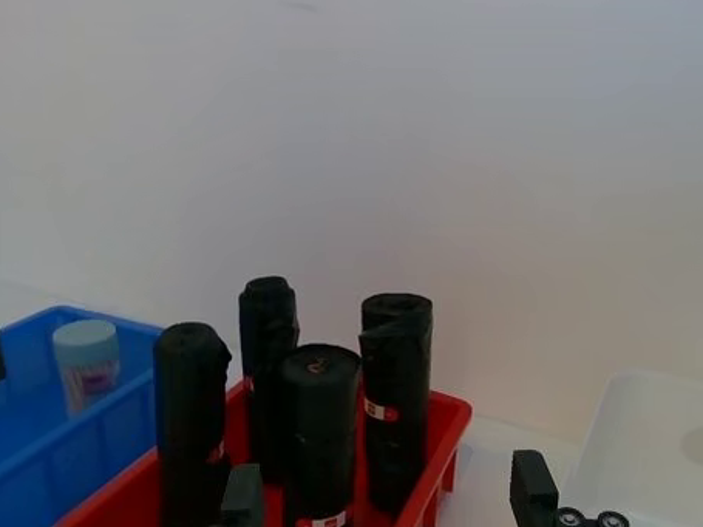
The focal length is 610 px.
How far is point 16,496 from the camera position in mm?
386

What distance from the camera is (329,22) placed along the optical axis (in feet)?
1.724

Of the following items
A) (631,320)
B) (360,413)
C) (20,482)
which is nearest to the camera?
(20,482)

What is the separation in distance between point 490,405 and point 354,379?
29.0cm

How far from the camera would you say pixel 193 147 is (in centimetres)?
62.5

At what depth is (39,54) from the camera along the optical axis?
0.674 meters

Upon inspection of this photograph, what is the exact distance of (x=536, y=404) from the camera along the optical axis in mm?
542

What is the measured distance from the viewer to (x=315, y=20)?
0.531 meters

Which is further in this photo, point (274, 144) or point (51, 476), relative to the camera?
point (274, 144)

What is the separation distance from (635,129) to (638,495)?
27.0 centimetres

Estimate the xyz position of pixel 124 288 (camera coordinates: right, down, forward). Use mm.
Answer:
(-269, 30, 730)

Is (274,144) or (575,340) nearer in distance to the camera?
(575,340)

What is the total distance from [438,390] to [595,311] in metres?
0.170

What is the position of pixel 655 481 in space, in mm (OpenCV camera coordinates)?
(220, 158, 424)

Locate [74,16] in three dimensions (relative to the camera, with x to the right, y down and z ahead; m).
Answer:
(-0.283, -0.253, 0.639)

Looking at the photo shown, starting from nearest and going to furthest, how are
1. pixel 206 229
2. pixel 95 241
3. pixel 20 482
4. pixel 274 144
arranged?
pixel 20 482
pixel 274 144
pixel 206 229
pixel 95 241

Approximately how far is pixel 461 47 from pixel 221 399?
12.77 inches

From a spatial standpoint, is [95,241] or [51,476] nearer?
[51,476]

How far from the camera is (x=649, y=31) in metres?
0.422

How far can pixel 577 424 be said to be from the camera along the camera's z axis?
20.78 inches

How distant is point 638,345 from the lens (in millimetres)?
485

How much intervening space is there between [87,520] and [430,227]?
343 mm

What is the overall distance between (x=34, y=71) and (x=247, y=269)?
12.87 inches
